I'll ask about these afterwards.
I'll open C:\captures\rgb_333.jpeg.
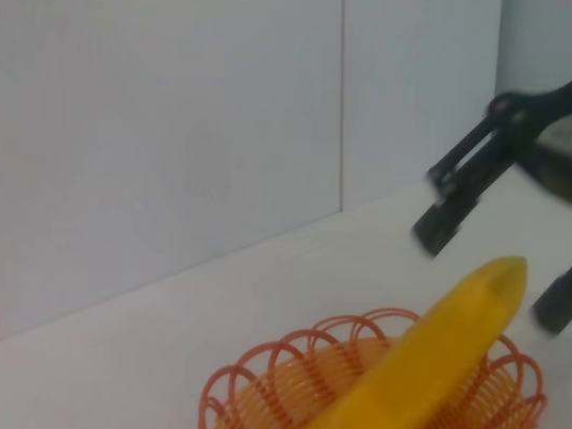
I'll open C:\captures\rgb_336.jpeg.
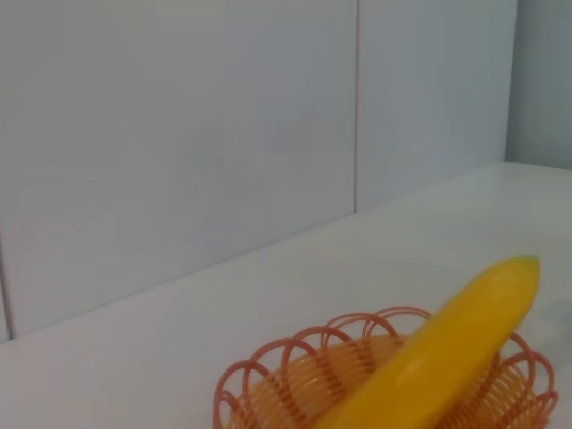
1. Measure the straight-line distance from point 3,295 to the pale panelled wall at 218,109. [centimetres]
21.4 cm
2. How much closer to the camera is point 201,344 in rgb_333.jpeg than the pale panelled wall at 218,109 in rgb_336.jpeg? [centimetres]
9.1 cm
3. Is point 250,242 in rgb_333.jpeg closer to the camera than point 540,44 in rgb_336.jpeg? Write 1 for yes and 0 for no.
1
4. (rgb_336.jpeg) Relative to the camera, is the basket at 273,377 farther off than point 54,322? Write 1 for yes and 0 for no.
0
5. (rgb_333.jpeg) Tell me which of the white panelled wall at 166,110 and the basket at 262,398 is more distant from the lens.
The white panelled wall
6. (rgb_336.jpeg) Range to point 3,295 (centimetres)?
43.8 cm
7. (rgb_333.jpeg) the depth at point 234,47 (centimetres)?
53.1 cm
